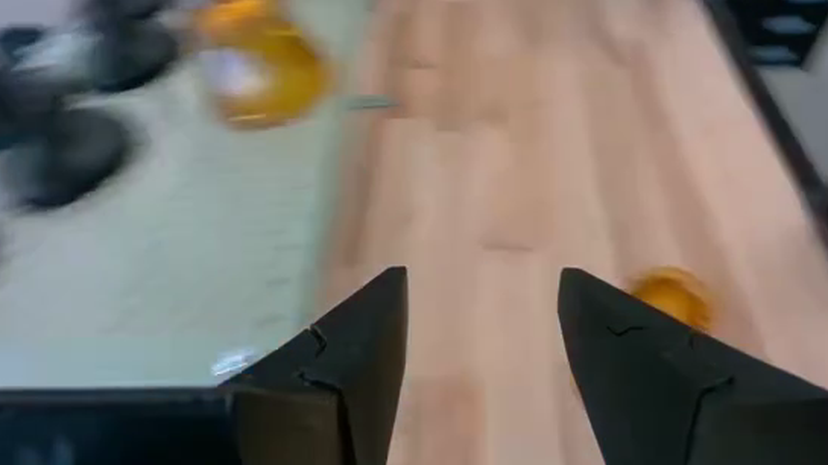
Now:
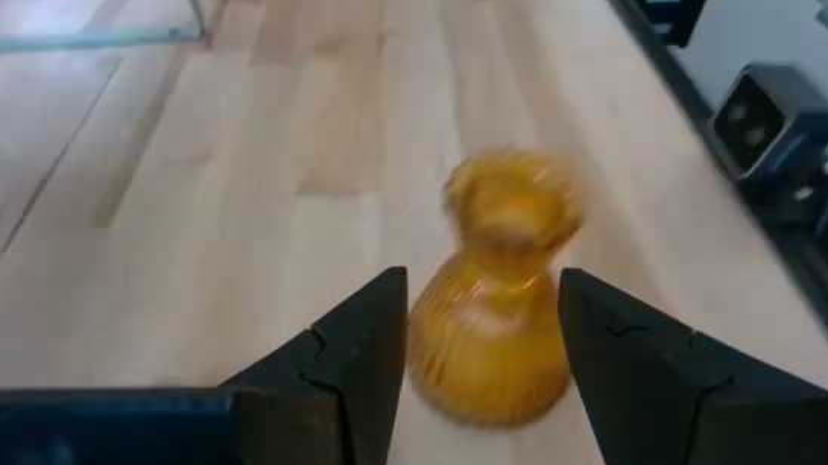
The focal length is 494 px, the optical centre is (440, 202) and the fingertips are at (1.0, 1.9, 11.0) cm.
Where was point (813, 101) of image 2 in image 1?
out of view
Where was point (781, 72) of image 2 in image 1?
out of view
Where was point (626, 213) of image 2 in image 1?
[742, 282]
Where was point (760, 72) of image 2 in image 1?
out of view
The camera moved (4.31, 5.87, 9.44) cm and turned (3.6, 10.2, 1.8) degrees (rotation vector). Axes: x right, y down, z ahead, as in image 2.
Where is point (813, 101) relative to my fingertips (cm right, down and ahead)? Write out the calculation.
In image 1: out of view, so can't triangulate
Estimated depth ~ 21.6 cm
Right of the camera ~ 16.6 cm
Down from the camera ~ -4.5 cm
Offset = (right, down, depth) - fingertips = (16.6, -4.5, 21.6) - (1.0, 1.9, 11.0) = (15.6, -6.4, 10.6) cm
Between the fingers? no
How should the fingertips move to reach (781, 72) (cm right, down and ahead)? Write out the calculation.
In image 1: out of view, so can't triangulate
Estimated depth ~ 23.0 cm
Right of the camera ~ 16.1 cm
Down from the camera ~ -6.1 cm
Offset = (right, down, depth) - fingertips = (16.1, -6.1, 23.0) - (1.0, 1.9, 11.0) = (15.1, -8.0, 12.0) cm
Between the fingers? no
